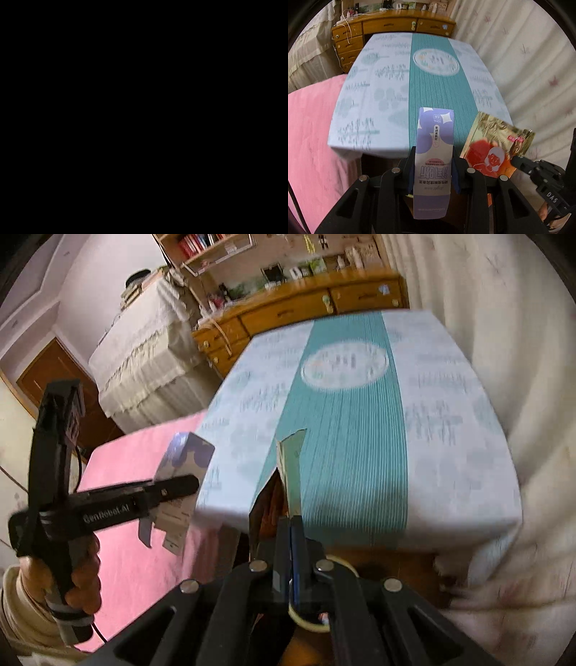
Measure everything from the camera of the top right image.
Is distance camera to the point at (357, 89) smaller than 70 centimeters? Yes or no?
yes

At what distance from the camera does the point at (354, 110) appear in centimeters?
Maybe 26.0 centimeters.

In this image, is the point at (382, 57) over 52 centimeters away from the camera? Yes or no?
no

From where this photo was taken, how far away is the point at (392, 133) in centimeters?
The point at (392, 133) sits about 26.2 centimeters away.

